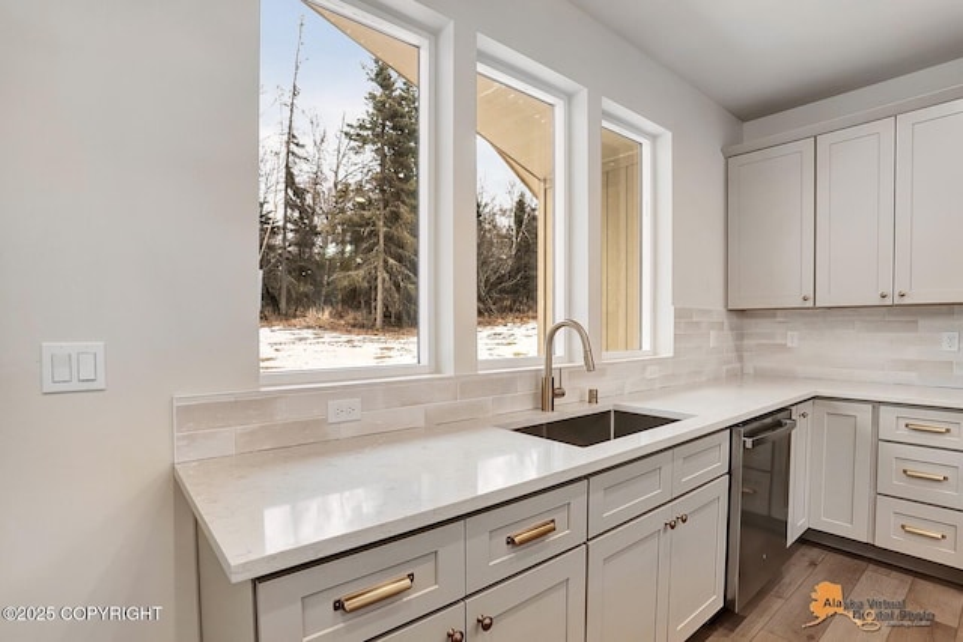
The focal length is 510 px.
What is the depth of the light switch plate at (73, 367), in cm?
113.9
